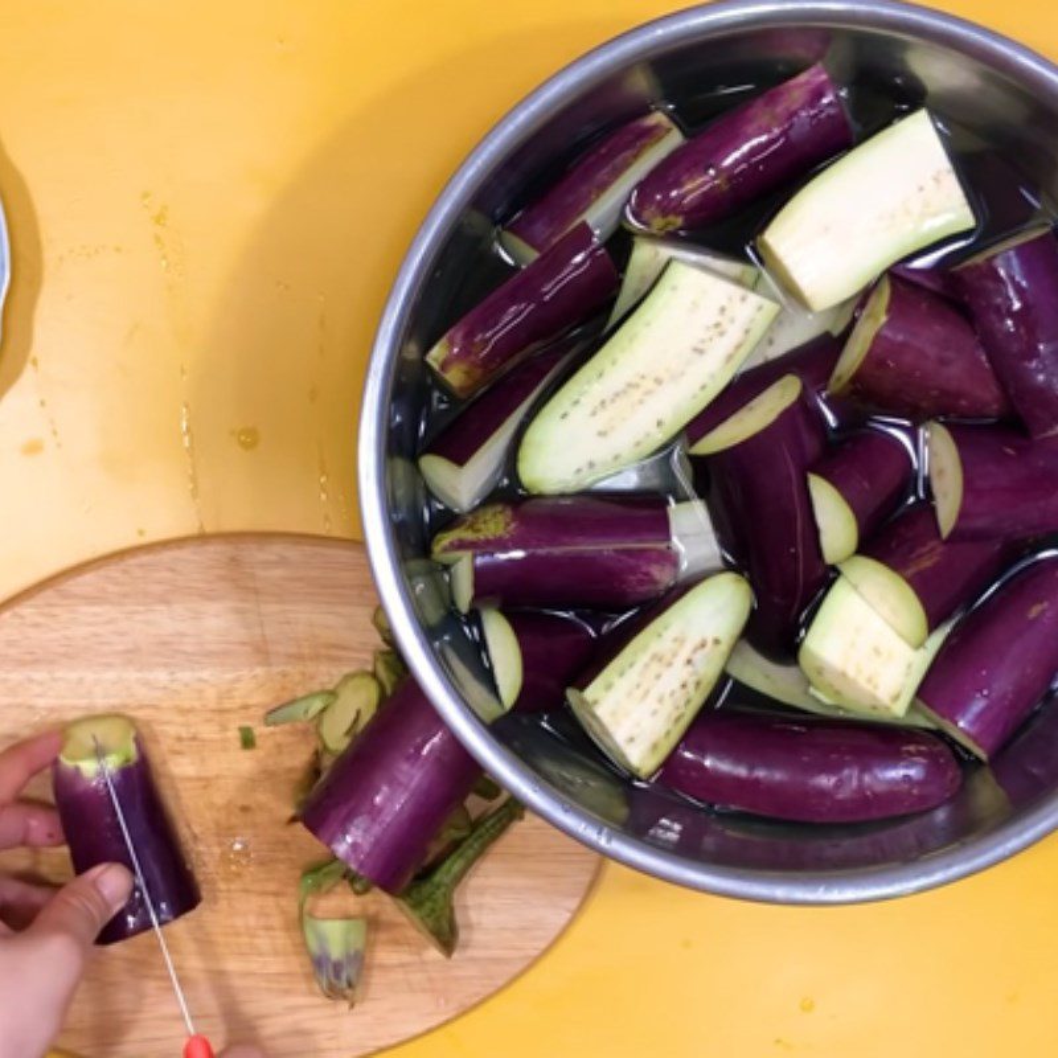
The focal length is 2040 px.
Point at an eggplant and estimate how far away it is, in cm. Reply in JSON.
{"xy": [811, 769], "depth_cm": 80.4}
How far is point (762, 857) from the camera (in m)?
0.795
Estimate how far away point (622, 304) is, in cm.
81.3
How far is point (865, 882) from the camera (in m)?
0.769
